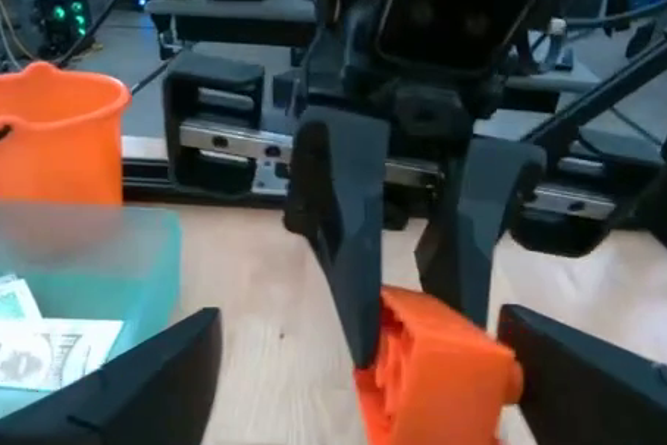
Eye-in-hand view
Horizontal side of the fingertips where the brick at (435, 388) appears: right
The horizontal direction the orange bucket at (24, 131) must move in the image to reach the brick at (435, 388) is right.
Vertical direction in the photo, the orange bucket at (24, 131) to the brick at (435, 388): down.
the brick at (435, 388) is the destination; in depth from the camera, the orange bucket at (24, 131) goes closer
